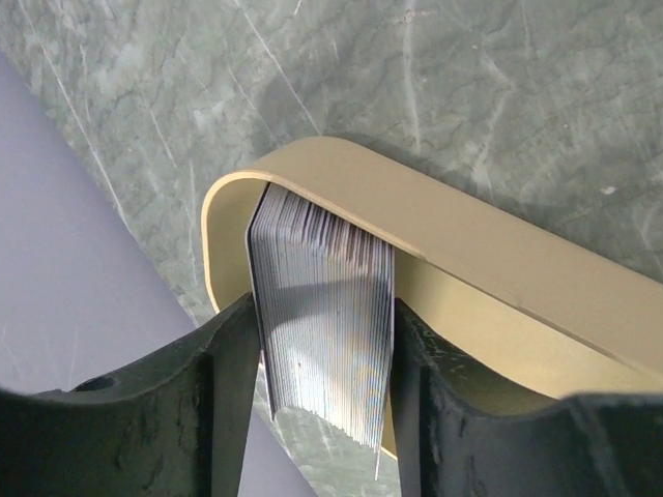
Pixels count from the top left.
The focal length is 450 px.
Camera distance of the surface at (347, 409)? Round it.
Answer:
14 cm
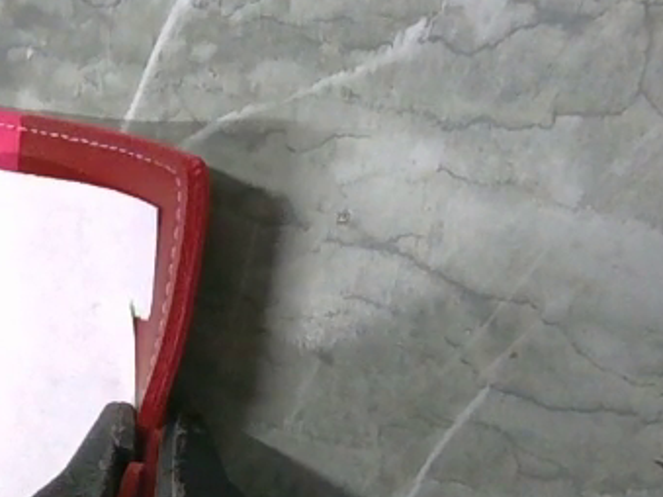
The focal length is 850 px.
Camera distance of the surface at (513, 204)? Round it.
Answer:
12 cm
